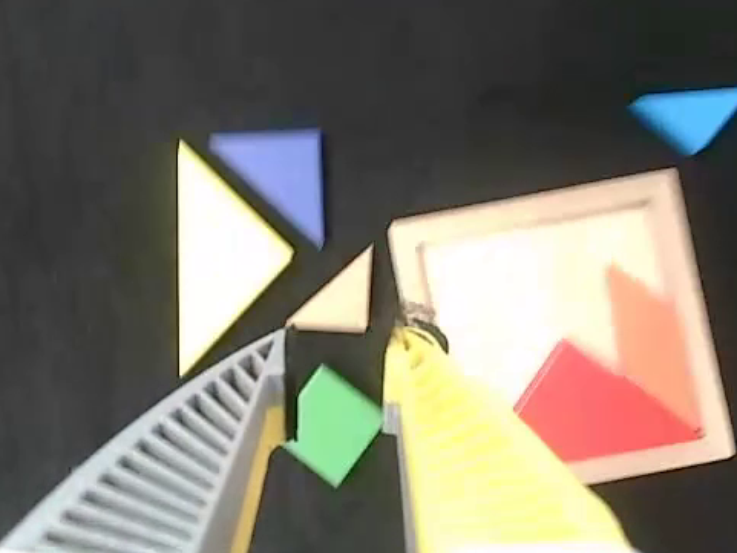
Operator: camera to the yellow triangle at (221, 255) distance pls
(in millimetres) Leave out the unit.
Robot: 292
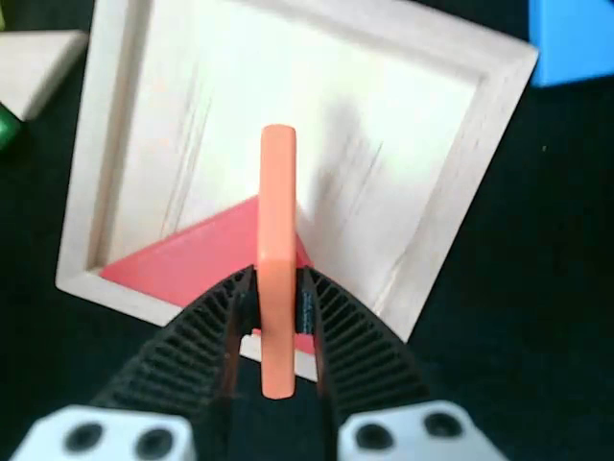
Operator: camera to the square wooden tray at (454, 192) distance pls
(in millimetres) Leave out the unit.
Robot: 134
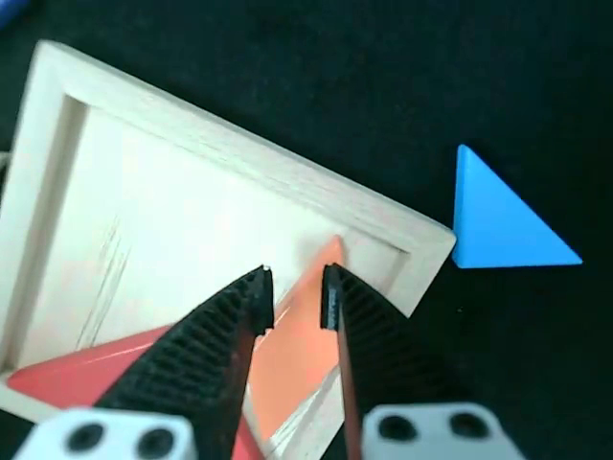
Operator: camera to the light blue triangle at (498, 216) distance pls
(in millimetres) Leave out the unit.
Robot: 118
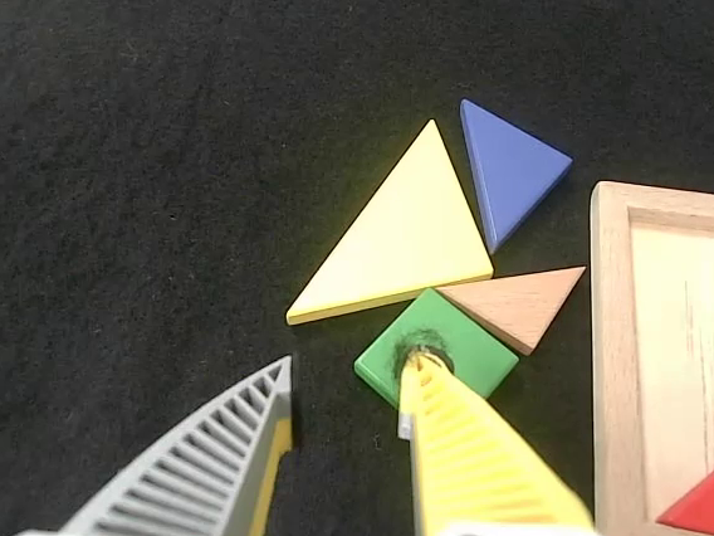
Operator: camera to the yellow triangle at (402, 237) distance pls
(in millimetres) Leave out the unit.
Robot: 190
